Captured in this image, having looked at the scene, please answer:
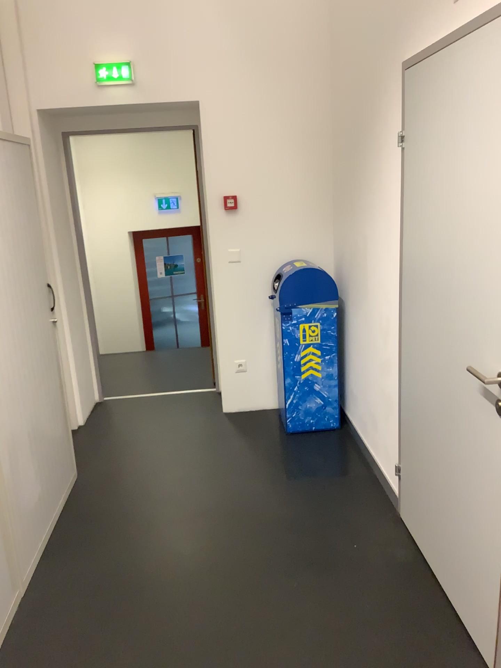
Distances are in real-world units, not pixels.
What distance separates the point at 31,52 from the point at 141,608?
3.13 meters

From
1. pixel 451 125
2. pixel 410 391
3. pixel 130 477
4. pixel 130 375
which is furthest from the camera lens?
pixel 130 375

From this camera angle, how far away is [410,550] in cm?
243

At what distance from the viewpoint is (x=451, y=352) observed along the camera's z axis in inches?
76.4

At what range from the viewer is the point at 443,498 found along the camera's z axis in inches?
82.7

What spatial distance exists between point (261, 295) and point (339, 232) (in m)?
0.69

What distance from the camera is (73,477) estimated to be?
3174 millimetres

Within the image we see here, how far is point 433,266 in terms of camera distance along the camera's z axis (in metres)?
2.05

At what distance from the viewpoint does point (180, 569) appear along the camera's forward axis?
7.92ft

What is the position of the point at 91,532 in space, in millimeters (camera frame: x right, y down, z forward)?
(-764, 994, 2705)

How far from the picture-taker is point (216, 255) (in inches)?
148

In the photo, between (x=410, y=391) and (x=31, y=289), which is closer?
(x=410, y=391)

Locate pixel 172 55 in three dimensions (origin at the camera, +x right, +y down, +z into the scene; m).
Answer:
(-0.47, -1.67, 3.43)

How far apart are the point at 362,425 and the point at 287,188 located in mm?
1600

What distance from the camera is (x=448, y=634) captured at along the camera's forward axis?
2.00 m

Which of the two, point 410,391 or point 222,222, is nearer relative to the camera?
point 410,391

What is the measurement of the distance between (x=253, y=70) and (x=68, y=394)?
7.48 feet

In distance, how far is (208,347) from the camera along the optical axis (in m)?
4.02

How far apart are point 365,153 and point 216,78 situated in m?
1.22

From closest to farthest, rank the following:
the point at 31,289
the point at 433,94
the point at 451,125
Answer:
the point at 451,125 < the point at 433,94 < the point at 31,289

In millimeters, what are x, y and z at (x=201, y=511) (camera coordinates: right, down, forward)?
(-245, 936, 2836)

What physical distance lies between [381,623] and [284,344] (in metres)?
1.76
